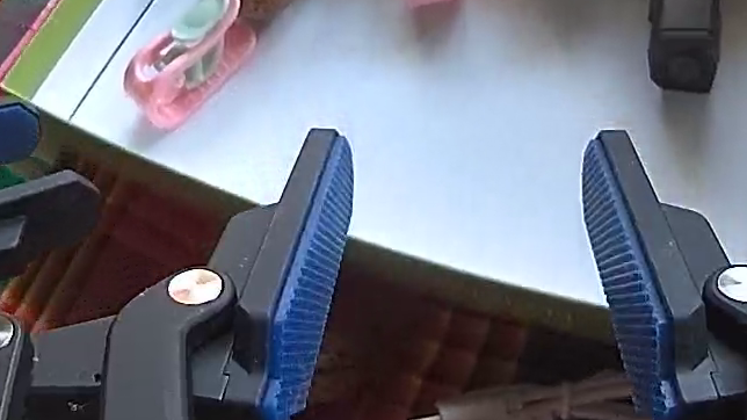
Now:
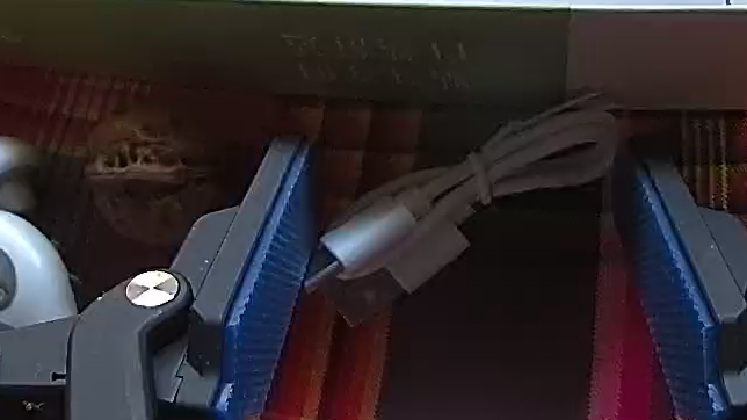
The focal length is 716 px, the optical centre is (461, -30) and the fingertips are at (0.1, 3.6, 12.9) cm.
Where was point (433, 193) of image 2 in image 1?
[526, 398]
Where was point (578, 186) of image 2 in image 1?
out of view
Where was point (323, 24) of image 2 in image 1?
[463, 282]
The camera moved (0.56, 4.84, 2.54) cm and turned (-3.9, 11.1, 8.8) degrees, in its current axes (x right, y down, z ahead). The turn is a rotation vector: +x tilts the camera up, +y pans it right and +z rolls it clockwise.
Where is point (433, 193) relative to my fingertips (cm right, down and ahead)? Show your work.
Same point in image 1: (526, 398)
Lens distortion: too large to triangulate
Estimated depth ~ 12.0 cm
Right of the camera ~ -0.5 cm
Down from the camera ~ 3.9 cm
Offset = (right, down, depth) - fingertips = (-0.5, 3.9, 12.0) - (0.1, 3.6, 12.9) = (-0.6, 0.3, -0.9) cm
Between the fingers? yes
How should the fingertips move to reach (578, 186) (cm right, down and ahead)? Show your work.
Same point in image 1: out of view, so can't triangulate
Estimated depth ~ 12.9 cm
Right of the camera ~ 2.2 cm
Down from the camera ~ 4.1 cm
Offset = (right, down, depth) - fingertips = (2.2, 4.1, 12.9) - (0.1, 3.6, 12.9) = (2.1, 0.5, 0.0) cm
Between the fingers? maybe
